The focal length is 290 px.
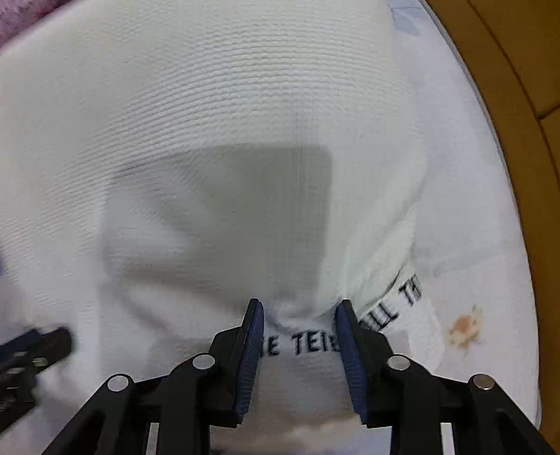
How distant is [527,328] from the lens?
215mm

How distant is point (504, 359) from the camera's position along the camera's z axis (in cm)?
20.7

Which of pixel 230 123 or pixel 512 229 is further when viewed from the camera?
pixel 512 229

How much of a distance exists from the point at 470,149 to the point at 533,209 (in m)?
0.098

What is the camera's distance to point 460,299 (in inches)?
8.64

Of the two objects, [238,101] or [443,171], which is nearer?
[238,101]

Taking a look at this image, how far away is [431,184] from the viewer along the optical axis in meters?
0.252

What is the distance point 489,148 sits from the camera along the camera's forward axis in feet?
0.824

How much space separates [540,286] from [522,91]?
0.213 meters

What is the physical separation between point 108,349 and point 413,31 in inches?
19.88

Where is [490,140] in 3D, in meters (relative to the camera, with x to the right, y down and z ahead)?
(0.236, -0.101, 0.251)

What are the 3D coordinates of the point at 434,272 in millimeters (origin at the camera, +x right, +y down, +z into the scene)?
(135, 39, 225)

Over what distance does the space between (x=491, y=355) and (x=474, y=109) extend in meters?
0.274

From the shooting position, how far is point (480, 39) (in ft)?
0.734

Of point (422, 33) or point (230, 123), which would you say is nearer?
point (230, 123)

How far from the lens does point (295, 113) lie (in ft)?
0.352

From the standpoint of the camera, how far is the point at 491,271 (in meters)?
0.226
